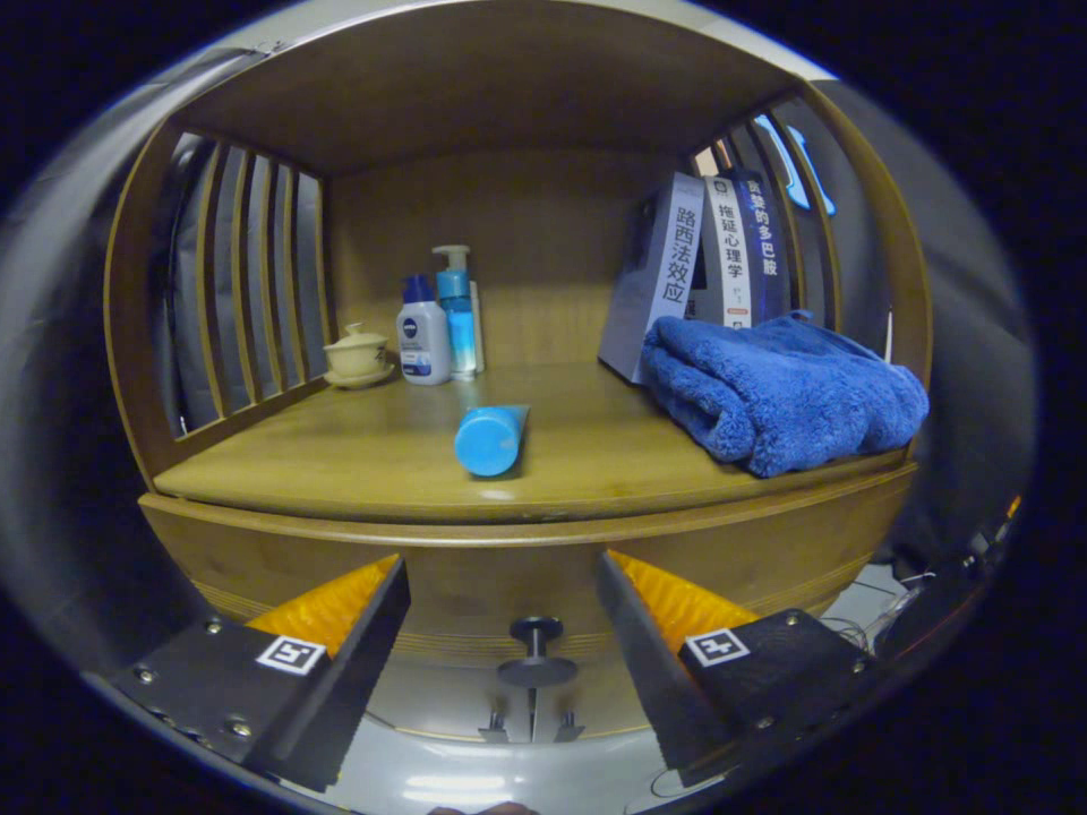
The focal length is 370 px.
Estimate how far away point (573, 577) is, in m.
0.14
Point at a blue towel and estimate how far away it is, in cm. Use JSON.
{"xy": [785, 397], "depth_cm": 12.9}
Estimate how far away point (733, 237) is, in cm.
25.6
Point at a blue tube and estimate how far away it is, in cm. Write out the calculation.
Location: (488, 437)
Edges: (454, 440), (520, 440)
Span in pixels = 520 - 454 = 66 px
Actual span ≈ 3.0 cm
Depth = focal length · actual span / span in pixels = 370 · 3.0 / 66 = 16.8 cm
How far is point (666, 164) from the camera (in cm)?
36.0
